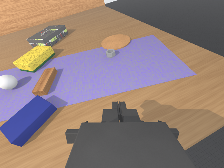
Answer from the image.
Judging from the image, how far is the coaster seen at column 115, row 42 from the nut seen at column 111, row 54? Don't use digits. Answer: Eighty-six millimetres
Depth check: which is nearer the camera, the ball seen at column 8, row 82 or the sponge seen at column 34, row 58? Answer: The ball
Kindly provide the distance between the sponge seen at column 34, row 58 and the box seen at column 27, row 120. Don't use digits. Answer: Two hundred fifteen millimetres
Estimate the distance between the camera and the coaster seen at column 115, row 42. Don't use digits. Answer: Three hundred seventy-three millimetres
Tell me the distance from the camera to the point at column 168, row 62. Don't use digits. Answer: Two hundred sixty-eight millimetres
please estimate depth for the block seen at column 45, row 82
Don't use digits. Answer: Two hundred sixty-five millimetres
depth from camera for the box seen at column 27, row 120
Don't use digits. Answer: One hundred ninety-one millimetres
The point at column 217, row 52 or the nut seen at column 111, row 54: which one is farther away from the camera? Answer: The point at column 217, row 52
